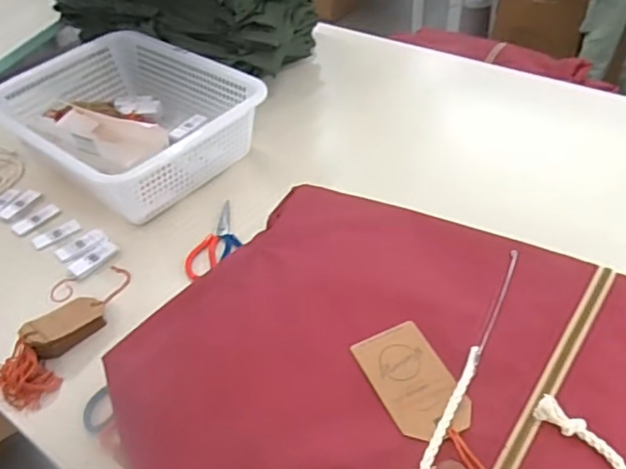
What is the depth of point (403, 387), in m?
0.426
